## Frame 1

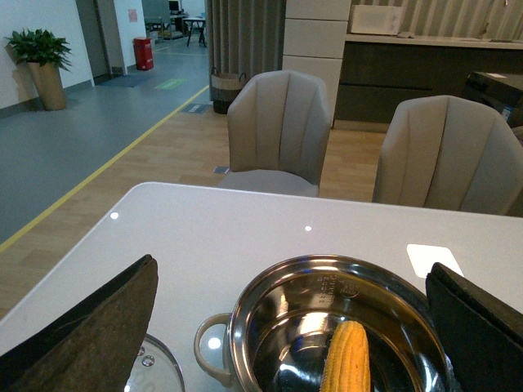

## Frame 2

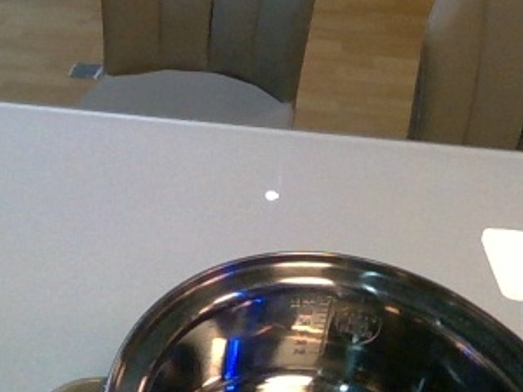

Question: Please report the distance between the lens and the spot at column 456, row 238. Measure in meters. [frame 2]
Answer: around 0.713 m

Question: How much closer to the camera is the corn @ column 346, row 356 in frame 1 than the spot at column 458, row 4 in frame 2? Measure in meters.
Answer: 0.850 m

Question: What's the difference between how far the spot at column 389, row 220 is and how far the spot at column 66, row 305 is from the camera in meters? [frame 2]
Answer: around 0.144 m

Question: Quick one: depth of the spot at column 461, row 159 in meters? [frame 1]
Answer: around 1.155 m

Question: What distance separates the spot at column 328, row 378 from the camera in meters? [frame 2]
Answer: around 0.455 m

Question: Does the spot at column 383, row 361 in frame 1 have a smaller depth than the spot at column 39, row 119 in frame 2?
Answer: yes

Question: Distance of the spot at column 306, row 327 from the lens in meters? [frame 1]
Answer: around 0.434 m

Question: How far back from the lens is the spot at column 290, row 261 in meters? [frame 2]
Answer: around 0.437 m

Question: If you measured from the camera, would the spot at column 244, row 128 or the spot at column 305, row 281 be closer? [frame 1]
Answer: the spot at column 305, row 281

